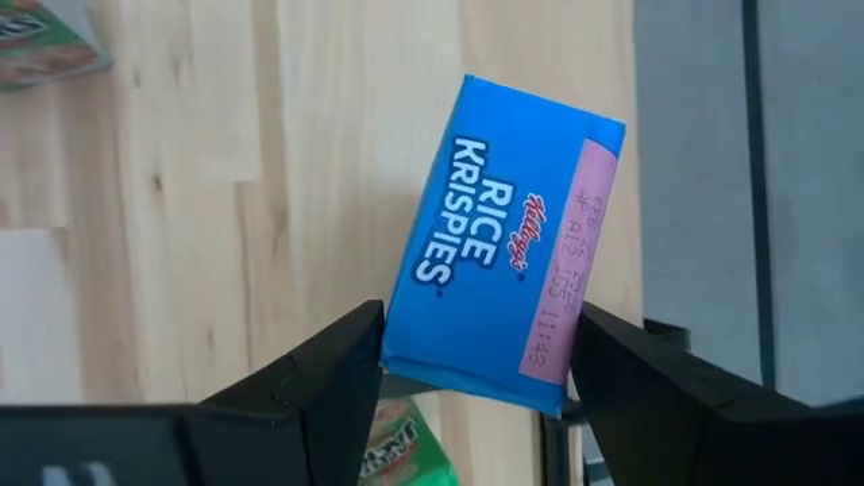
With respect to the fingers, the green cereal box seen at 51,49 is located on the left.
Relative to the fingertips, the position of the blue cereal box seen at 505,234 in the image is higher.
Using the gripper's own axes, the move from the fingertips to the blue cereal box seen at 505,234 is 0.2 in right, 0.9 in up and 0.1 in back.
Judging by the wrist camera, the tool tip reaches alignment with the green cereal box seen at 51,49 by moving up.
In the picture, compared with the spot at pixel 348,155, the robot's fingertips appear lower.
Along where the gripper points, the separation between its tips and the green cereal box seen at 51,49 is 7.7 in.
